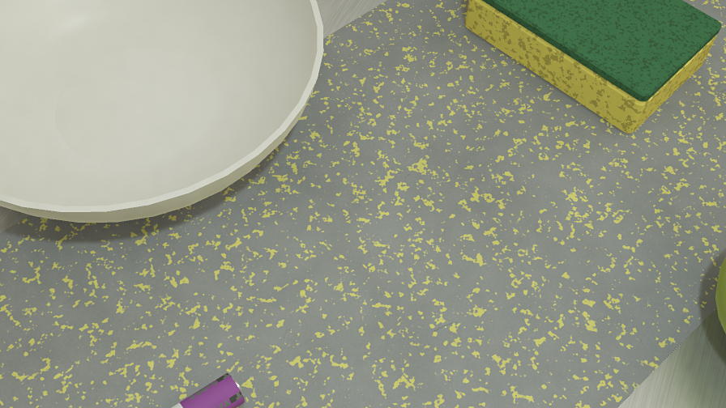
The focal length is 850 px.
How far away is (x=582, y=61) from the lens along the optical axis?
43.6 centimetres

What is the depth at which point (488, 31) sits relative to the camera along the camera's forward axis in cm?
47.4

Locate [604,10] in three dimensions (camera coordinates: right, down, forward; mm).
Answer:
(129, -103, 453)

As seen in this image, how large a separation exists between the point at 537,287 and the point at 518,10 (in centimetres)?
15.3

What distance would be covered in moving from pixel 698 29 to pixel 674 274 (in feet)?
0.452

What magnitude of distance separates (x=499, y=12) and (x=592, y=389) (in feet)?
0.684

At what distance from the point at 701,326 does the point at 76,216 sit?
279 mm

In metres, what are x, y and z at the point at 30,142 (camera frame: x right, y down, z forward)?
(-0.167, -0.031, 0.426)

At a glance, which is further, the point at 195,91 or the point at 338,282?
the point at 195,91

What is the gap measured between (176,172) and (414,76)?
0.140m

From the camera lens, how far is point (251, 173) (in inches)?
16.74

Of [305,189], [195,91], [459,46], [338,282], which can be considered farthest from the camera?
[459,46]

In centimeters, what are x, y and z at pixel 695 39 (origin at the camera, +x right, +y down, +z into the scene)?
(17.4, -8.6, 44.3)

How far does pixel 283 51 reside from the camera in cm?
44.3

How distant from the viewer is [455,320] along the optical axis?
38.2cm

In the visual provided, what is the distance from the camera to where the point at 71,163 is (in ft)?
1.377

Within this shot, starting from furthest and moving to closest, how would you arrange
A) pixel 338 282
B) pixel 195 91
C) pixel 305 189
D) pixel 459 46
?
pixel 459 46 > pixel 195 91 > pixel 305 189 > pixel 338 282

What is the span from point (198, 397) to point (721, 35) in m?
0.358

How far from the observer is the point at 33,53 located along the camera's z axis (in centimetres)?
45.3

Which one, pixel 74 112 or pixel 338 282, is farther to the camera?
pixel 74 112

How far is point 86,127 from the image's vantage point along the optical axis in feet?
1.423

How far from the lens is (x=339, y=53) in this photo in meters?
0.474
